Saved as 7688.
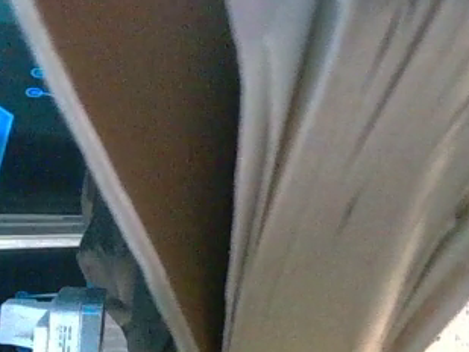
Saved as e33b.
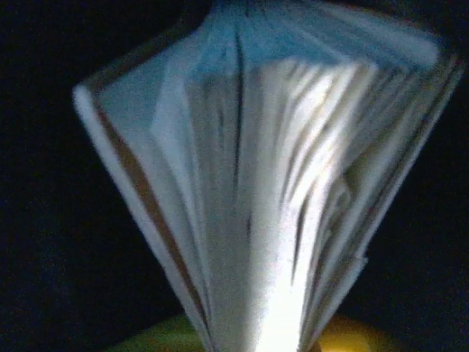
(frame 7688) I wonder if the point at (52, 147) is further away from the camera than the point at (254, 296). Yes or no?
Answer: Yes.
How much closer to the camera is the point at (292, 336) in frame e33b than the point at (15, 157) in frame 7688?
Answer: 72.8 cm.
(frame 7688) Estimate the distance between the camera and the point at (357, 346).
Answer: 6.0 cm.
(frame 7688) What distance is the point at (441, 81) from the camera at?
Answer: 5.0 cm.
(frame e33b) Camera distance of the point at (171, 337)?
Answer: 7.2 cm.
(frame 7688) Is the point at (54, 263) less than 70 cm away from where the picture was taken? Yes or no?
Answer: No.
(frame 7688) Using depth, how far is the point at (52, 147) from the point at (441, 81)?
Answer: 77.3 cm.
